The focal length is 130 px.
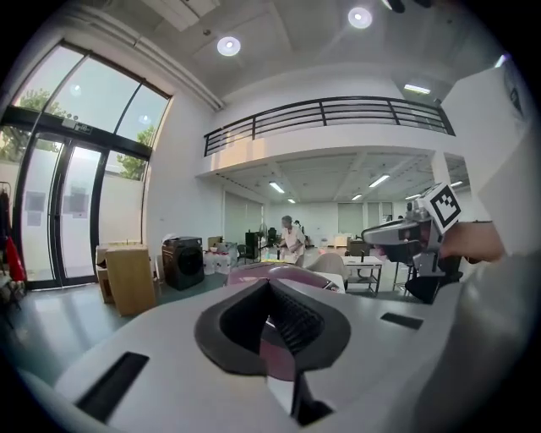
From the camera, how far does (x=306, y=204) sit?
19.501 ft

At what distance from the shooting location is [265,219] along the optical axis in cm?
664.1

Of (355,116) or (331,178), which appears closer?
(355,116)

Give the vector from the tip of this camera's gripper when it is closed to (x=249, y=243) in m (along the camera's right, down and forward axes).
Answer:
(-0.680, 0.968, 4.689)

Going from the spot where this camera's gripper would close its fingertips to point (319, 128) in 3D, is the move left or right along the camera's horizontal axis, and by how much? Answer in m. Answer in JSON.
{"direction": "right", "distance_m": 0.901}

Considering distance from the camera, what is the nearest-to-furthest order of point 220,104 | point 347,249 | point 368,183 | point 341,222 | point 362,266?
1. point 362,266
2. point 220,104
3. point 368,183
4. point 347,249
5. point 341,222

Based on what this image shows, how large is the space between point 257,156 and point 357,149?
1837 mm

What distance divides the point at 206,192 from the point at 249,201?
250.4 centimetres

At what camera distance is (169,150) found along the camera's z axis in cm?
226.9

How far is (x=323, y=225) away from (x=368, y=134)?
14.873 feet

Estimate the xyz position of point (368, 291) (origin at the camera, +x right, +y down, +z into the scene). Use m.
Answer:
(1.732, 1.274, 1.675)

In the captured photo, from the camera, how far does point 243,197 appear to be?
5.174m

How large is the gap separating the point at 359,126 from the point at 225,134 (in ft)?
10.029

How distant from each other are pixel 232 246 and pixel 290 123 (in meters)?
3.484

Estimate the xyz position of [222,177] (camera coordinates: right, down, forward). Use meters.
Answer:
(-1.449, -1.310, 3.926)

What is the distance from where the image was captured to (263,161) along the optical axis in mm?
2427

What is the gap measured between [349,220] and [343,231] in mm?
586

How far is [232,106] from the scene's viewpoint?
3.001 m

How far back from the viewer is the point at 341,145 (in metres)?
1.766

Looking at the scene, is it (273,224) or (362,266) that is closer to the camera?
(362,266)

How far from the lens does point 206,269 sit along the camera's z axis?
8.084ft

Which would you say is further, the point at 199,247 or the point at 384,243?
the point at 199,247

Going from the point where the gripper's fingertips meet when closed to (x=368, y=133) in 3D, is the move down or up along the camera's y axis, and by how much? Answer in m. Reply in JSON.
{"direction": "up", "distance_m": 1.472}

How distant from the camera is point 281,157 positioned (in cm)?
230.1

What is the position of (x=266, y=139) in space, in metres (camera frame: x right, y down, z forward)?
(-0.012, -1.505, 2.255)

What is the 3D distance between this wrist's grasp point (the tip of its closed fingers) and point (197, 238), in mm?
2413

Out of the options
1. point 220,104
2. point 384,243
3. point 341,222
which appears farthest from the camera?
point 341,222
